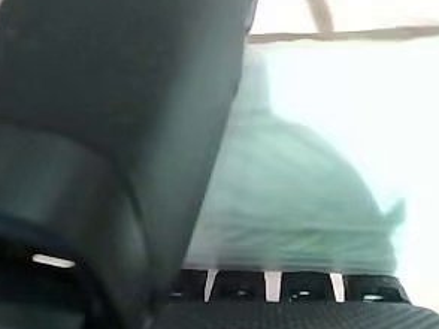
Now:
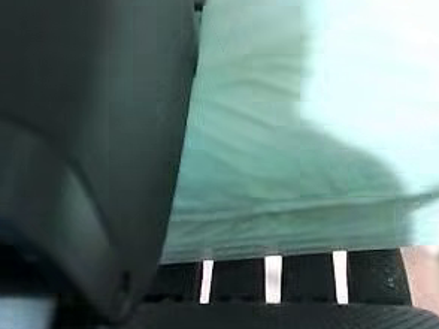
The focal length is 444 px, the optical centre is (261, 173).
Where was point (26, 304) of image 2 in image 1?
moved
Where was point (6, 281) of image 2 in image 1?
on the gripper
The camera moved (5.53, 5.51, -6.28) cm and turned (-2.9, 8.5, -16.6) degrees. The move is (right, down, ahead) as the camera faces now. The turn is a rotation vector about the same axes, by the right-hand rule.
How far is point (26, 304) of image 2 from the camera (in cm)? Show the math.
Same point in image 1: it moved, so can't triangulate
Depth ≈ 5.5 cm
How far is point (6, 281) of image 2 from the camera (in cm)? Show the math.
Same point in image 1: it moves with the camera, so can't triangulate
Depth ≈ 5.3 cm
